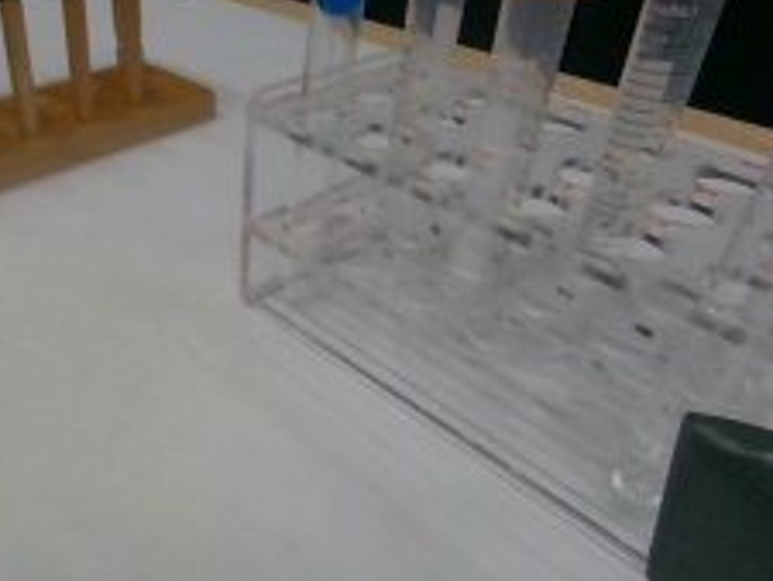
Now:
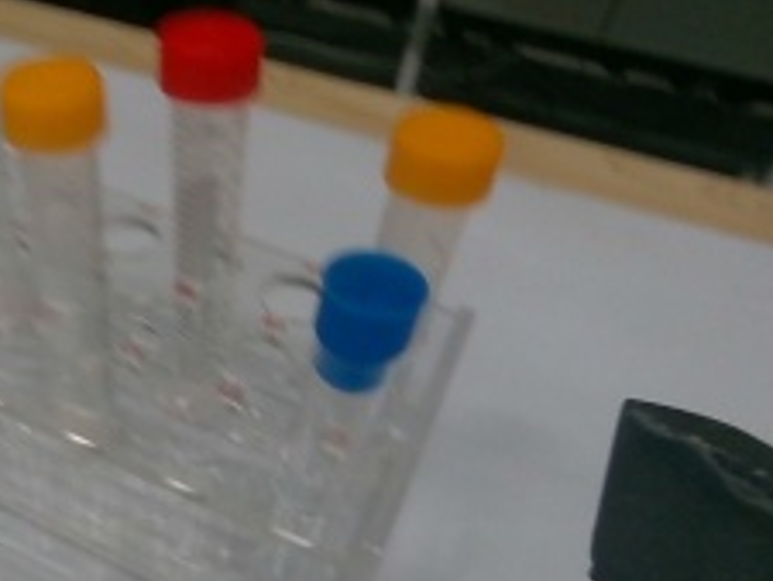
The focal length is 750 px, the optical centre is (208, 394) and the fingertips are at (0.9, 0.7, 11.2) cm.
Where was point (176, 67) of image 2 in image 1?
out of view
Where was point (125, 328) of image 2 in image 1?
[547, 175]
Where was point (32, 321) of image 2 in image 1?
[465, 159]
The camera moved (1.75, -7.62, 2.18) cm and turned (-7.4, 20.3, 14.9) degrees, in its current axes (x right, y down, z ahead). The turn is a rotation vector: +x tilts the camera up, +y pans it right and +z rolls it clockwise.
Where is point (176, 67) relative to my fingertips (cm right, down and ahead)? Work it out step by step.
In image 1: out of view, so can't triangulate
Depth ~ 14.4 cm
Right of the camera = (x - centre x) * depth / focal length = (176 - 208) * 14.4 / 750 = -0.6 cm
Down from the camera = (y - centre y) * depth / focal length = (67 - 394) * 14.4 / 750 = -6.3 cm
Offset = (right, down, depth) - fingertips = (-0.6, -6.3, 14.4) - (0.9, 0.7, 11.2) = (-1.5, -7.0, 3.2) cm
Is that point where the fingertips would close? no
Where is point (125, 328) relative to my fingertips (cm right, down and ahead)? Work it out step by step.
In image 1: (547, 175)
Lens distortion: small
With the camera's turn undone = (547, 175) rotated by (7.4, -20.3, -14.9) degrees = (196, 42)
Parallax in y = 42 - 328 = -286 px
Pixels from centre = 42 - 394 = -352 px
Depth = (focal length * move down - pixels from centre * move ahead) / parallax = (750 * (-7.62) - (-352) * 2.18) / (-286) = (-5715 - (-767.36)) / (-286) = -4947.64 / (-286) = 17.3 cm
Right of the camera = (x - centre x) * depth / focal length = (125 - 208) * 17.3 / 750 = -1.9 cm
Down from the camera = (y - centre y) * depth / focal length = (328 - 394) * 17.3 / 750 = -1.5 cm
Offset = (right, down, depth) - fingertips = (-1.9, -1.5, 17.3) - (0.9, 0.7, 11.2) = (-2.8, -2.2, 6.1) cm
Is that point where the fingertips would close? no
